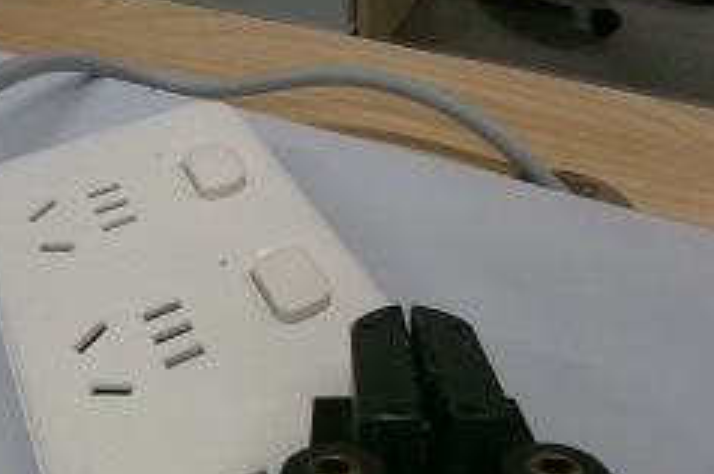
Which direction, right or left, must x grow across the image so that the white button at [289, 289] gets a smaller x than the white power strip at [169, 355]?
left
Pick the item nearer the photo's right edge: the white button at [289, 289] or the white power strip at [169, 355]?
the white button
